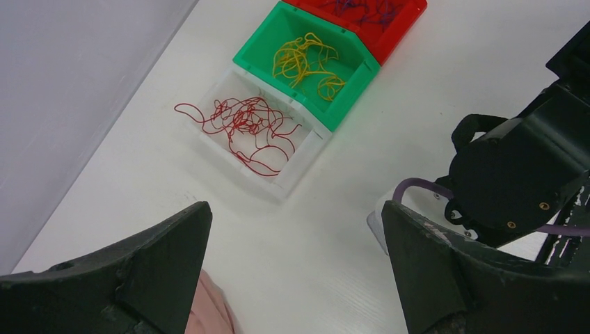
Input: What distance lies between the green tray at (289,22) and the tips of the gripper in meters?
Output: 0.40
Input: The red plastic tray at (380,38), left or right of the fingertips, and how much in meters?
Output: 0.12 right
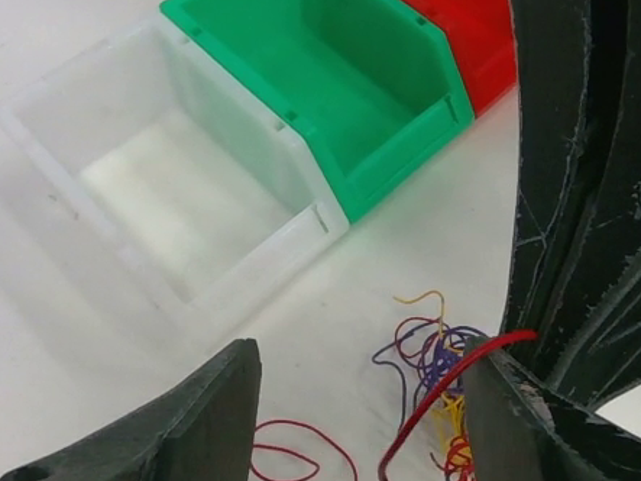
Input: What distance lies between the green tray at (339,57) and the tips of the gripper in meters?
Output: 0.38
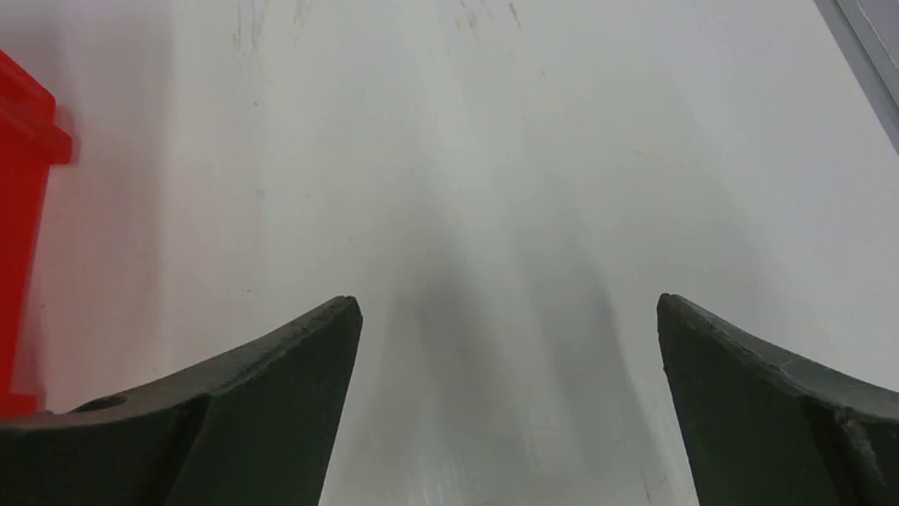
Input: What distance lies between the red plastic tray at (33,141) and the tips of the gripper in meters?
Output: 0.16
